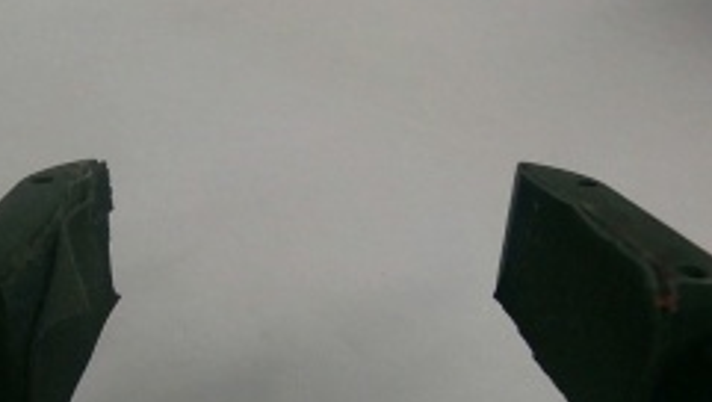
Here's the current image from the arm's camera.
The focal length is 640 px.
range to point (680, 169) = 23 cm.
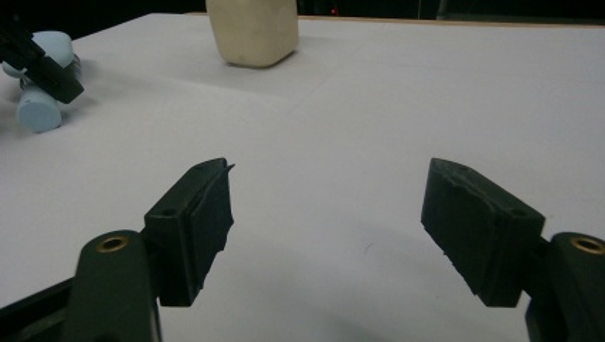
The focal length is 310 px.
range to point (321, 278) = 14 cm.
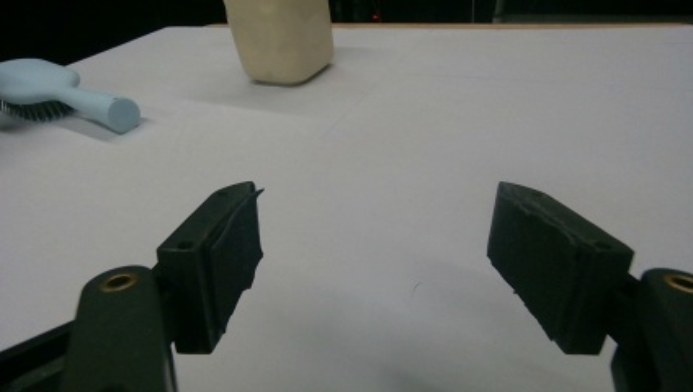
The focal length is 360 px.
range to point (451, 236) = 18 cm.
